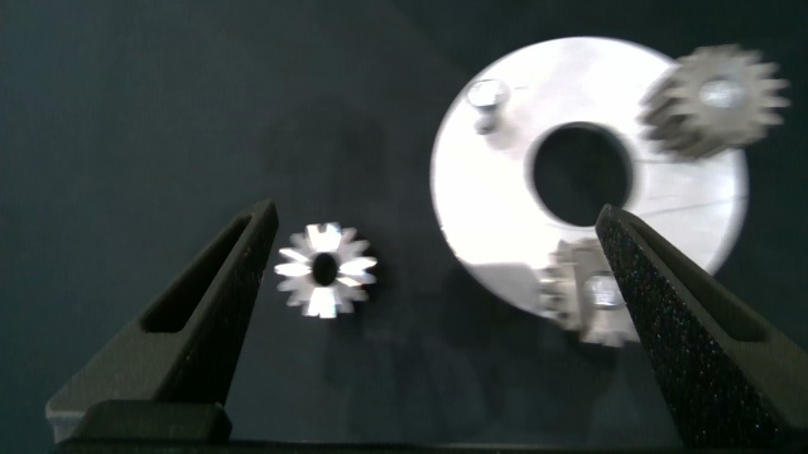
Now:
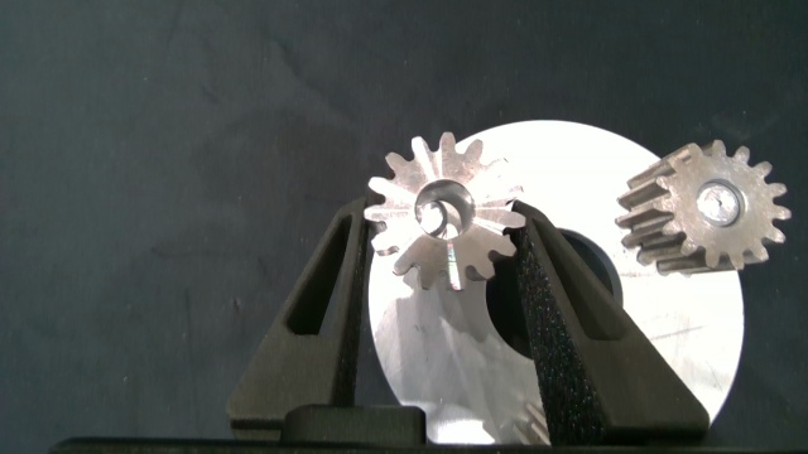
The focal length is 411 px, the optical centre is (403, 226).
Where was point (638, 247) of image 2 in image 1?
[651, 140]
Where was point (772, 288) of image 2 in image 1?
[767, 182]
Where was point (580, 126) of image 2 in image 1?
[612, 43]
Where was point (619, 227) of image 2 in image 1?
[636, 124]
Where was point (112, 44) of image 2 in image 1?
out of view
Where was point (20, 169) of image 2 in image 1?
[166, 67]
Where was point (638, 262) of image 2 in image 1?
[649, 153]
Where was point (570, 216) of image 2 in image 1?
[597, 114]
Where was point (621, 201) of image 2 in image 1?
[642, 102]
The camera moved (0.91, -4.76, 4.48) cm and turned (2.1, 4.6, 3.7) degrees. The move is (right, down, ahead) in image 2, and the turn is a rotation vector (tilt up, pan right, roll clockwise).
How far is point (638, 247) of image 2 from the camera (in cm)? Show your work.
In image 1: (651, 140)
Lens distortion: small
Corrected for the turn = (651, 140) rotated by (-2.1, -4.6, -3.7) degrees = (601, 145)
Disparity in y = 145 - 247 = -102 px
Pixels from centre = 145 - 226 = -81 px
Depth = (focal length * move down - pixels from centre * move ahead) / disparity = (411 * (-4.76) - (-81) * 4.48) / (-102) = (-1956.36 - (-362.88)) / (-102) = -1593.48 / (-102) = 15.6 cm
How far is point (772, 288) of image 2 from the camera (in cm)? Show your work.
In image 1: (767, 182)
Lens distortion: small
Corrected for the turn = (767, 182) rotated by (-2.1, -4.6, -3.7) degrees = (708, 179)
Disparity in y = 179 - 288 = -109 px
Pixels from centre = 179 - 226 = -47 px
Depth = (focal length * move down - pixels from centre * move ahead) / disparity = (411 * (-4.76) - (-47) * 4.48) / (-109) = (-1956.36 - (-210.56)) / (-109) = -1745.8 / (-109) = 16.0 cm
